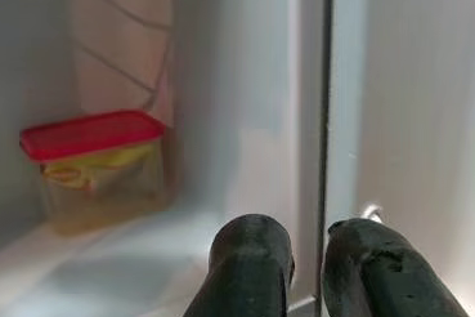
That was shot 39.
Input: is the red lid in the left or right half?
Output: left
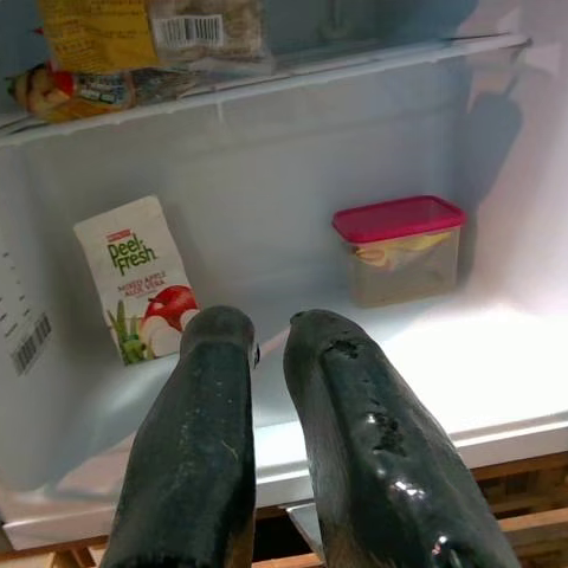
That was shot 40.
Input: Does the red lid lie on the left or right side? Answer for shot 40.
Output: right
